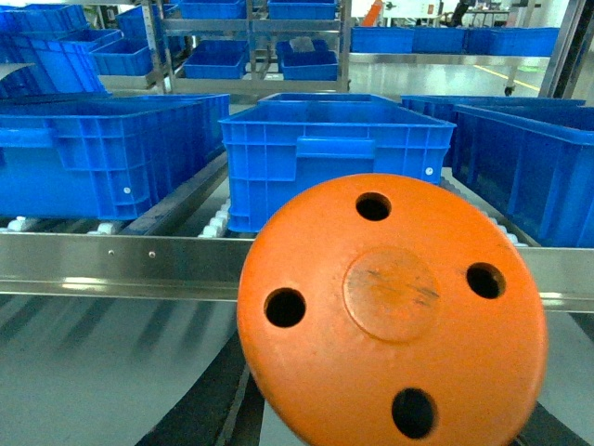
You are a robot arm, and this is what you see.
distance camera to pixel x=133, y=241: 50 centimeters
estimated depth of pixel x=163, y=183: 68 centimeters
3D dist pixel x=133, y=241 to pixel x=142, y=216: 7 centimeters
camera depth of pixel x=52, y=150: 54 centimeters
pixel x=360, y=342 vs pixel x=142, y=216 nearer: Pixel x=360, y=342
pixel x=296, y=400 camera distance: 7 centimeters
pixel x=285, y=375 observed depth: 7 centimeters
